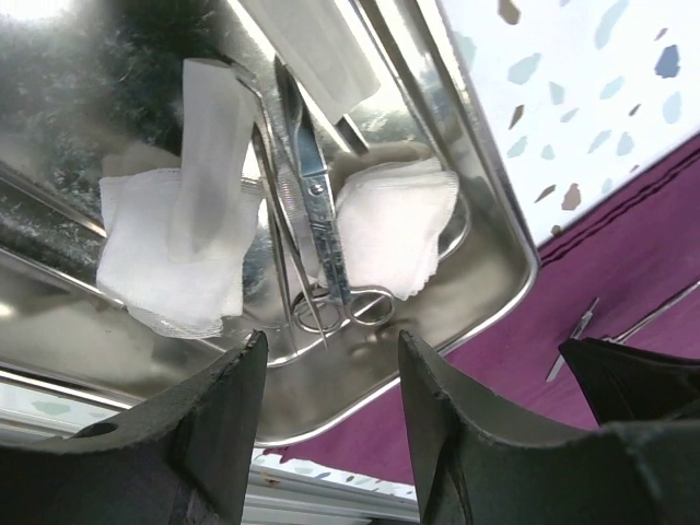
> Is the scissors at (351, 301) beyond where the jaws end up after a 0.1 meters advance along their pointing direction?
nope
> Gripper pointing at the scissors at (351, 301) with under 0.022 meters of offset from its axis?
nope
